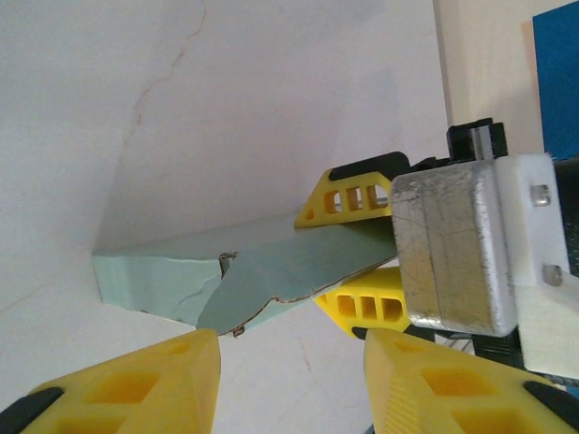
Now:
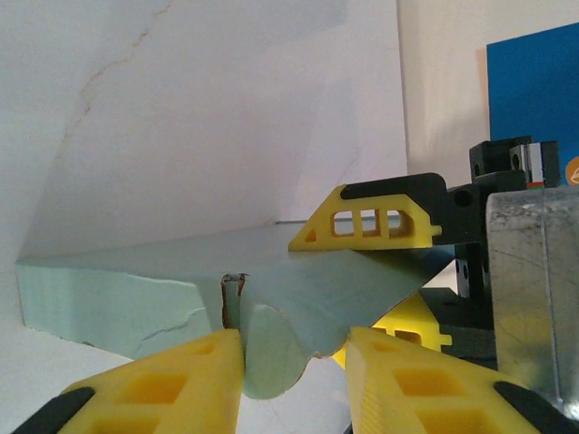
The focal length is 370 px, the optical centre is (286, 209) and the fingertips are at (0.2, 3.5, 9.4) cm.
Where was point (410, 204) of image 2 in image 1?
[381, 179]
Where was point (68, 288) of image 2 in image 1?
[126, 271]
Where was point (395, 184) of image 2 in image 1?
[369, 164]
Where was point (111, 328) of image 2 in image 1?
[157, 298]
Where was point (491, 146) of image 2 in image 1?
[456, 129]
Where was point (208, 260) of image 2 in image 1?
[235, 242]
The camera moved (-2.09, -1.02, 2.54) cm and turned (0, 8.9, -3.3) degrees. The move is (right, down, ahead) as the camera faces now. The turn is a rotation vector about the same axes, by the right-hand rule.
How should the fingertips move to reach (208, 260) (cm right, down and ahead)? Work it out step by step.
In image 1: (235, 242)
Lens distortion: small
Corrected for the turn = (235, 242) rotated by (0, -8.9, 3.3) degrees = (173, 238)
Shift in x = 173 - 208 = -35 px
Pixels from centre = 173 - 286 = -113 px
Depth = (focal length * move right - pixels from centre * move ahead) / shift = (370 * (-2.09) - (-113) * 2.54) / (-35) = (-773.3 - (-287.02)) / (-35) = -486.28 / (-35) = 13.9 cm
Right of the camera = (x - centre x) * depth / focal length = (208 - 286) * 13.9 / 370 = -2.9 cm
Down from the camera = (y - centre y) * depth / focal length = (260 - 209) * 13.9 / 370 = 1.9 cm
From the fingertips = (right, down, depth) - fingertips = (-2.9, 1.9, 13.9) - (0.2, 3.5, 9.4) = (-3.1, -1.6, 4.5) cm
Between the fingers? no
